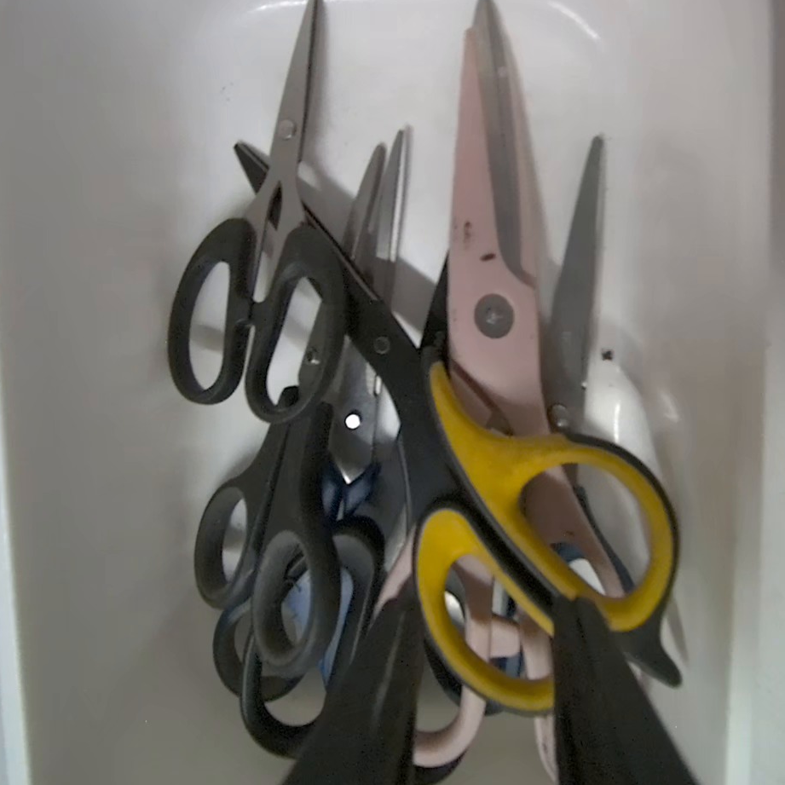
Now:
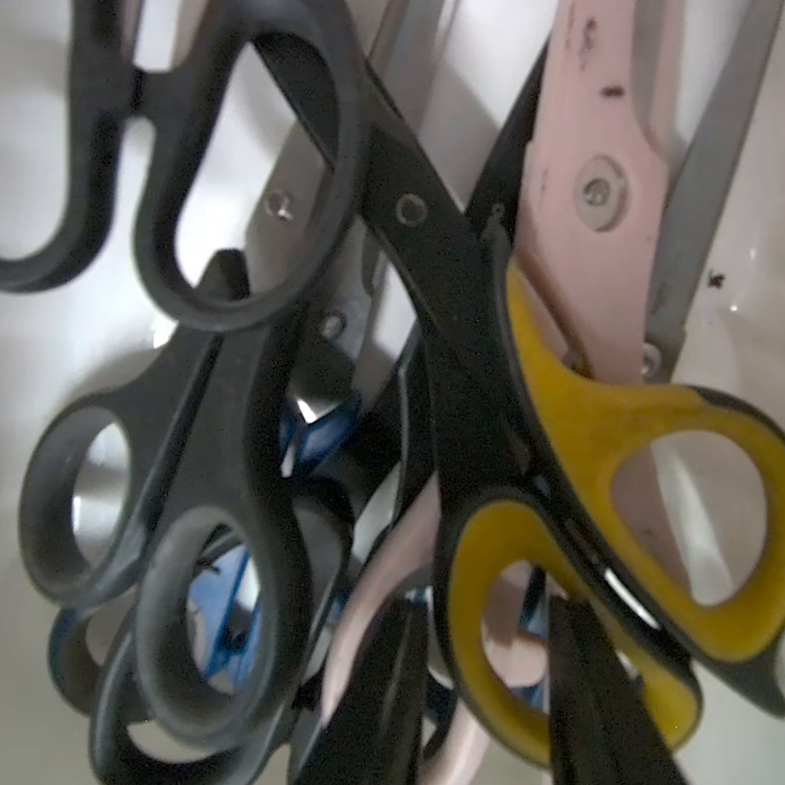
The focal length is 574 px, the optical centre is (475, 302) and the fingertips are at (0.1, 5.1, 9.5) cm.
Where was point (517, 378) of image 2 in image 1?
[437, 432]
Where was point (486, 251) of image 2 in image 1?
[414, 361]
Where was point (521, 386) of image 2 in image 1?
[439, 436]
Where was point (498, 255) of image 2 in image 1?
[425, 362]
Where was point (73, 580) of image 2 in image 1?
[221, 589]
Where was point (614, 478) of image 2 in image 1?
[519, 495]
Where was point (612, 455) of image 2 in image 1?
[507, 478]
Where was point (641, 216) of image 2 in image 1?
[523, 324]
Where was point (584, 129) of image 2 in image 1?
[474, 281]
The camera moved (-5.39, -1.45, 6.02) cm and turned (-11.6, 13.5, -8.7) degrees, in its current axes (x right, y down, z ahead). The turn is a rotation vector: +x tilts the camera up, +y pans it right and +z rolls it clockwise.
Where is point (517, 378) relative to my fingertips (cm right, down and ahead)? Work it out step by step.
Match in image 1: (437, 432)
Lens distortion: small
With the camera's turn undone = (437, 432) rotated by (11.6, -13.5, 8.7) degrees = (288, 299)
Shift in x = 288 - 517 = -229 px
Pixels from centre = 288 - 475 = -187 px
Depth = (focal length × move right - pixels from centre × move ahead) / shift = (574 × (-5.39) - (-187) × 6.02) / (-229) = (-3093.86 - (-1125.74)) / (-229) = -1968.12 / (-229) = 8.6 cm
Right of the camera = (x - centre x) × depth / focal length = (517 - 475) × 8.6 / 574 = 0.6 cm
Down from the camera = (y - centre y) × depth / focal length = (378 - 302) × 8.6 / 574 = 1.1 cm
From the fingertips = (right, down, depth) - fingertips = (0.6, 1.1, 8.6) - (0.1, 5.1, 9.5) = (0.5, -4.0, -0.9) cm
Would the fingertips close on that exact spot? no
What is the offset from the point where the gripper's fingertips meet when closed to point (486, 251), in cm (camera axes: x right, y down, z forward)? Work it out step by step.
Match in image 1: (414, 361)
Lens distortion: small
With the camera's turn undone = (414, 361) rotated by (11.6, -13.5, 8.7) degrees = (271, 223)
Shift in x = 271 - 486 = -215 px
Pixels from centre = 271 - 475 = -204 px
Depth = (focal length × move right - pixels from centre × move ahead) / shift = (574 × (-5.39) - (-204) × 6.02) / (-215) = (-3093.86 - (-1228.08)) / (-215) = -1865.78 / (-215) = 8.7 cm
Right of the camera = (x - centre x) × depth / focal length = (486 - 475) × 8.7 / 574 = 0.2 cm
Down from the camera = (y - centre y) × depth / focal length = (251 - 302) × 8.7 / 574 = -0.8 cm
From the fingertips = (right, down, depth) - fingertips = (0.2, -0.8, 8.7) - (0.1, 5.1, 9.5) = (0.1, -5.9, -0.8) cm
Would the fingertips close on that exact spot? no
